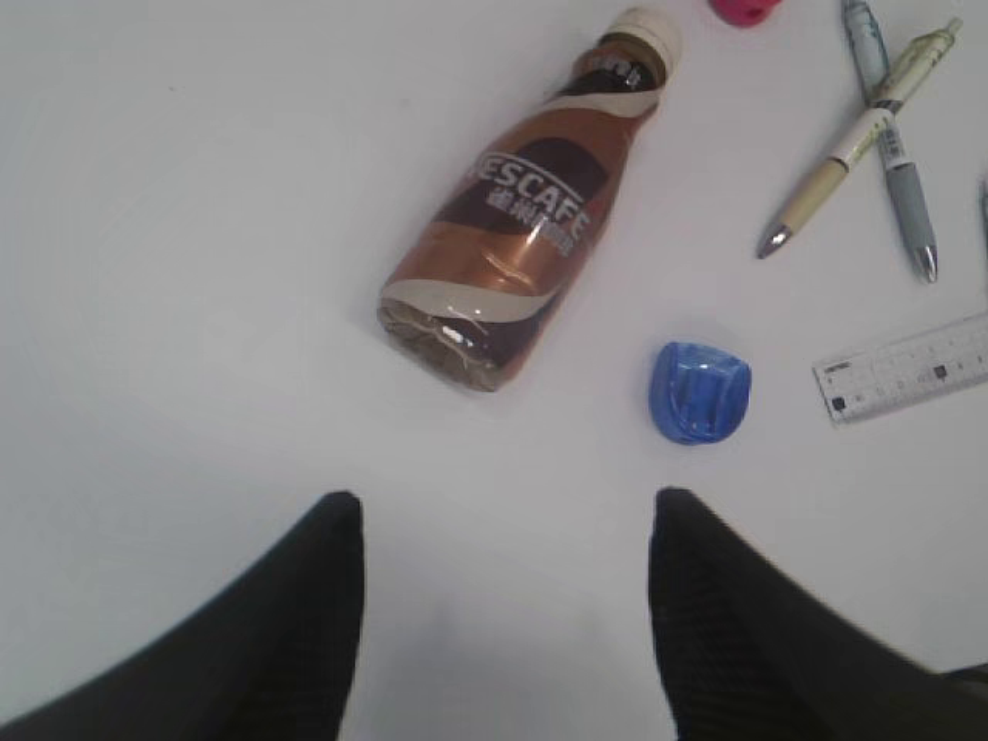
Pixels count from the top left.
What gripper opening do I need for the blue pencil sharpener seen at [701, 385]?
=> 3.8 centimetres
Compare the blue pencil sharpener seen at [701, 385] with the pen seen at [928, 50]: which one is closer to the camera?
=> the blue pencil sharpener
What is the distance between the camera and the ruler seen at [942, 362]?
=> 34.6 centimetres
